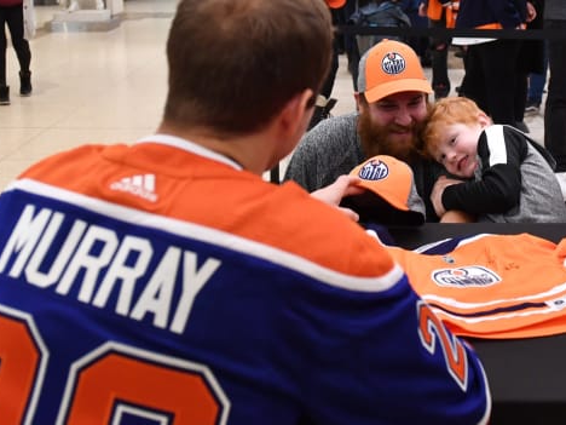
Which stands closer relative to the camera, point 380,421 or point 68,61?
point 380,421

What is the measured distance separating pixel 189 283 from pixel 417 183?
1.83 meters

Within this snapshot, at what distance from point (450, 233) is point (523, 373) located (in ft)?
2.31

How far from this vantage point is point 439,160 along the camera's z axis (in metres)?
2.64

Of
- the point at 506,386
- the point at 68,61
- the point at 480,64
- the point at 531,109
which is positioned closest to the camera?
the point at 506,386

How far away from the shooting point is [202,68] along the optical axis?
1.04m

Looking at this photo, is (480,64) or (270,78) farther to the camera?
(480,64)

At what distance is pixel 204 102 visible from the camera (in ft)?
3.46

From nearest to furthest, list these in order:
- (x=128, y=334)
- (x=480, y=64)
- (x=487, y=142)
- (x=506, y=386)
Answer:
(x=128, y=334) → (x=506, y=386) → (x=487, y=142) → (x=480, y=64)

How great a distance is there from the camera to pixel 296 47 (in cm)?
104

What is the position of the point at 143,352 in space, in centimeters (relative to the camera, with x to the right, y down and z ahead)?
(-14, 14, 97)

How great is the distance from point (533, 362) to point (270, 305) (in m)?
0.68

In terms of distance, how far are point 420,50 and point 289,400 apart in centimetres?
748

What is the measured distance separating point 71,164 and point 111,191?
10 cm

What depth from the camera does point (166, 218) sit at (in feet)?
3.22

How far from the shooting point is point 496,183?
7.75 feet

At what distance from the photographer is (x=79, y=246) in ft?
3.30

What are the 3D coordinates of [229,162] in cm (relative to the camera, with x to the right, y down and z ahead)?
(-6, -6, 106)

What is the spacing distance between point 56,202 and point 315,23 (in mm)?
352

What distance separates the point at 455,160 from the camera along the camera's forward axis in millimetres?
2569

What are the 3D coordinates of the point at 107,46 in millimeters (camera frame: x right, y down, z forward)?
(-1895, -1786, 10155)

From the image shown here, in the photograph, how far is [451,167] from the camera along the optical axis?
2.58m

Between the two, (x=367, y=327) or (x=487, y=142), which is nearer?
(x=367, y=327)
